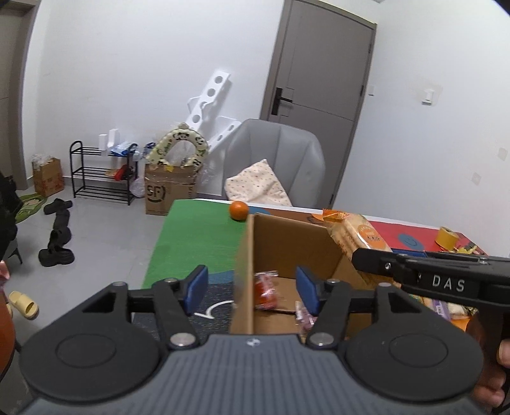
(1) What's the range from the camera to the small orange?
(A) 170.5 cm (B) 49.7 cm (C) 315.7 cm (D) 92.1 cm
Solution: B
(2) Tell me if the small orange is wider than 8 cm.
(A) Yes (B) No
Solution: B
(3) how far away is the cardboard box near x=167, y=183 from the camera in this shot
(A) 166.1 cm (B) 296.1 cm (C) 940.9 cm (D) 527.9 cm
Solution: A
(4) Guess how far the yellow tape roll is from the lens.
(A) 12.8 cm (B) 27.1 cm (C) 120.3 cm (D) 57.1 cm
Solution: D
